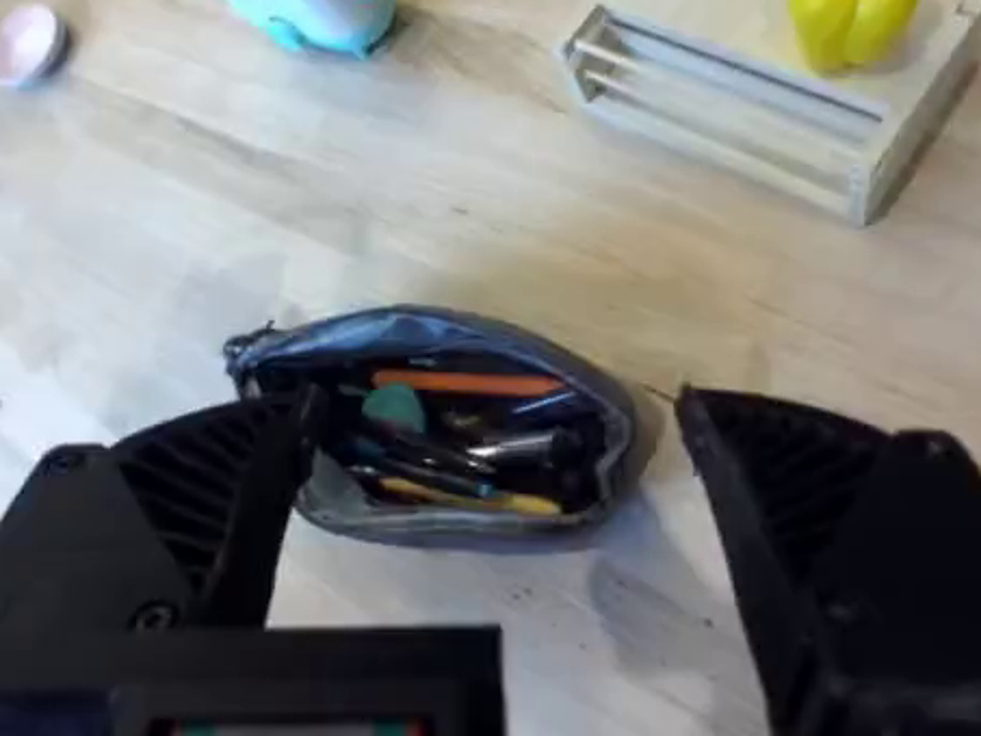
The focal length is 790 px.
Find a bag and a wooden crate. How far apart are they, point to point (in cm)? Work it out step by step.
Bag: pixel (345, 353), depth ≈ 40.8 cm
Wooden crate: pixel (687, 68), depth ≈ 44.1 cm
Gap in the image plane ≈ 24.3 cm
Depth gap = 44.1 − 40.8 = 3.3 cm
Total distance = √(gap in the image plane² + depth gap²) = √(24.3² + 3.3²) = 24.5 cm
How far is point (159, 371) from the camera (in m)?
0.56
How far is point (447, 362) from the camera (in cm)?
41.8
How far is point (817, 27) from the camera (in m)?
0.35
